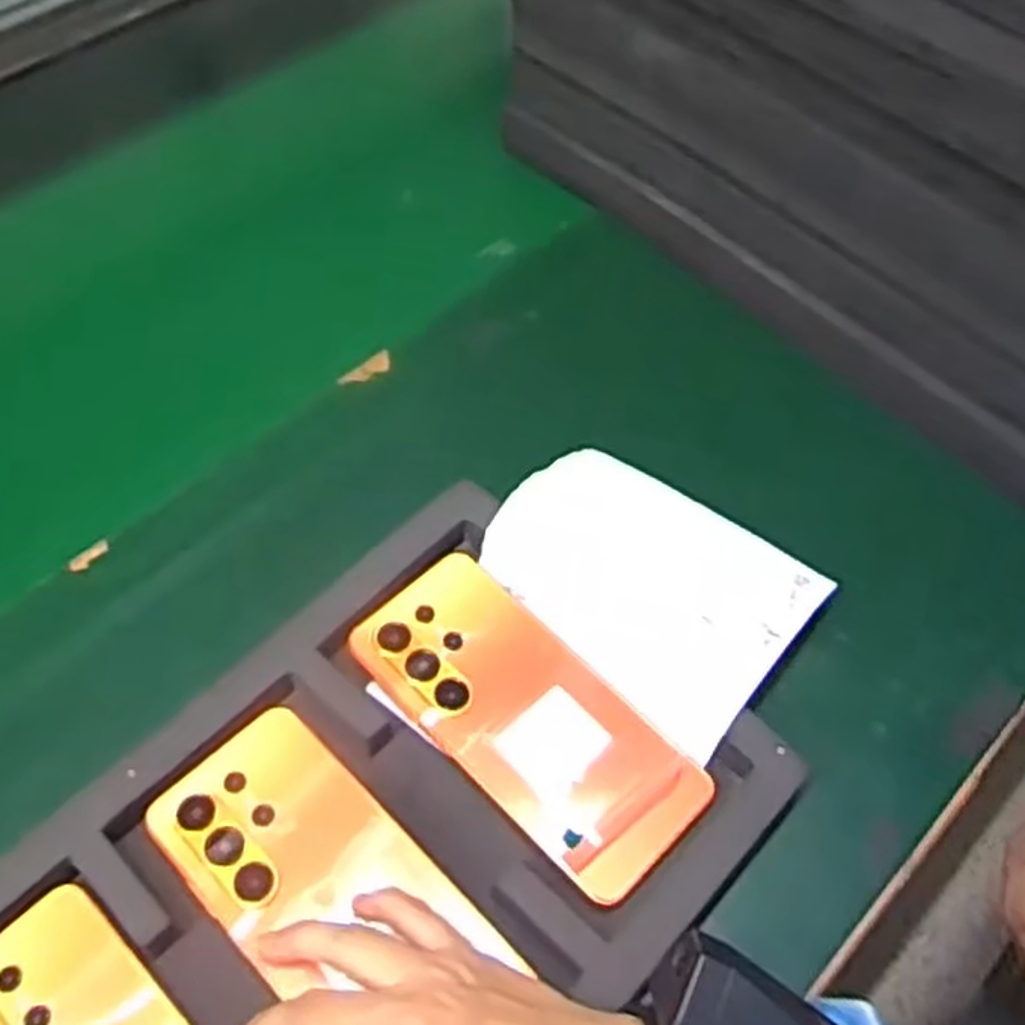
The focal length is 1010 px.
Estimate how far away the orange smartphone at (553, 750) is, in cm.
46.8
